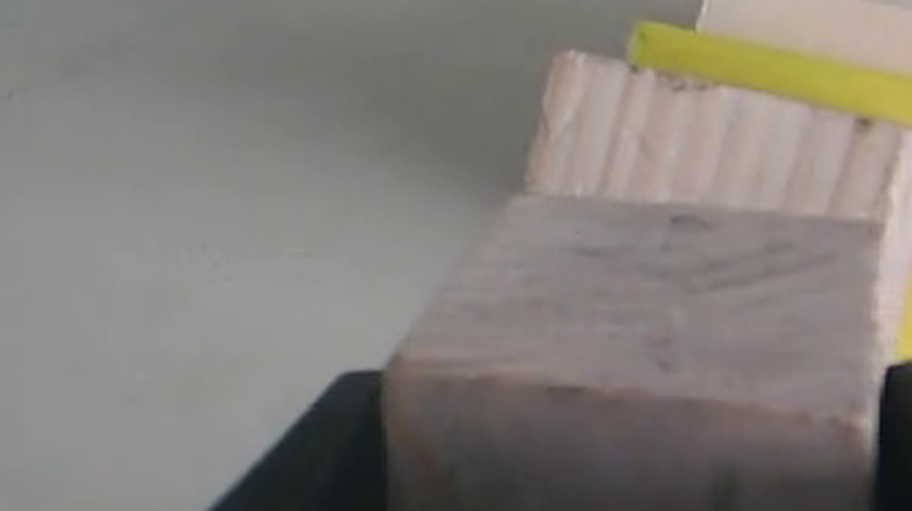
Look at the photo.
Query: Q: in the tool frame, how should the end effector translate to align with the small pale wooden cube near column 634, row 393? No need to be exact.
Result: left 0 cm, up 2 cm
